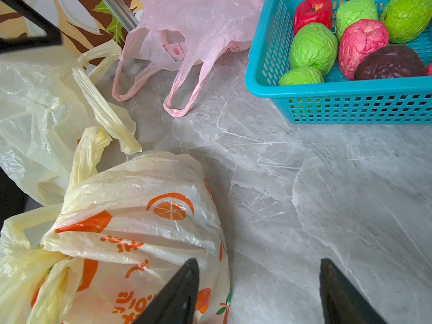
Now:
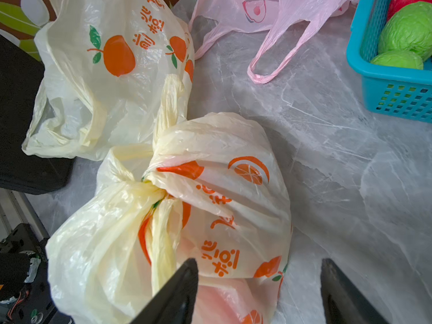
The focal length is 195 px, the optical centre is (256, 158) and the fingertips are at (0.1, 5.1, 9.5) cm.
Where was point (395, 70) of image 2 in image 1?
[288, 88]
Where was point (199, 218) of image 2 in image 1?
[110, 270]
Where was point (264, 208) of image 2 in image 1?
[183, 243]
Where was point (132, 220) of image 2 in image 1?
[12, 295]
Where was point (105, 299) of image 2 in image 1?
out of view
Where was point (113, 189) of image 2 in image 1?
out of view
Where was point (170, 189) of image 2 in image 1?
[65, 250]
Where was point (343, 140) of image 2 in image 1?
[273, 155]
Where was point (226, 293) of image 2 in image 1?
out of view
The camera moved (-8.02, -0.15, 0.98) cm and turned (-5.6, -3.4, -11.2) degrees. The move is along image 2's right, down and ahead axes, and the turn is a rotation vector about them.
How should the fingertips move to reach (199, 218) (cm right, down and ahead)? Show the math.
In image 1: (110, 270)
Lens distortion: small
Without the rotation = (110, 270) rotated by (5.6, 3.4, 11.2) degrees = (117, 216)
Disparity in x = 117 - 199 = -82 px
Pixels from centre = 117 - 256 = -139 px
Depth = (focal length * move right - pixels from centre * move ahead) / disparity = (195 * (-8.02) - (-139) * 0.98) / (-82) = (-1563.9 - (-136.22)) / (-82) = -1427.68 / (-82) = 17.4 cm
Right of the camera ~ -5.1 cm
Down from the camera ~ 5.0 cm
Offset = (right, down, depth) - fingertips = (-5.1, 5.0, 17.4) - (0.1, 5.1, 9.5) = (-5.2, -0.1, 7.9) cm
Would the fingertips close on that exact spot? no
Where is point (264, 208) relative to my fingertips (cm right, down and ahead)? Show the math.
In image 1: (183, 243)
Lens distortion: small
Without the rotation = (183, 243) rotated by (5.6, 3.4, 11.2) degrees = (186, 206)
Disparity in x = 186 - 264 = -78 px
Pixels from centre = 186 - 256 = -70 px
Depth = (focal length * move right - pixels from centre * move ahead) / disparity = (195 * (-8.02) - (-70) * 0.98) / (-78) = (-1563.9 - (-68.6)) / (-78) = -1495.3 / (-78) = 19.2 cm
Right of the camera ~ 0.7 cm
Down from the camera ~ 4.5 cm
Offset = (right, down, depth) - fingertips = (0.7, 4.5, 19.2) - (0.1, 5.1, 9.5) = (0.6, -0.6, 9.7) cm
Would the fingertips close on that exact spot? no
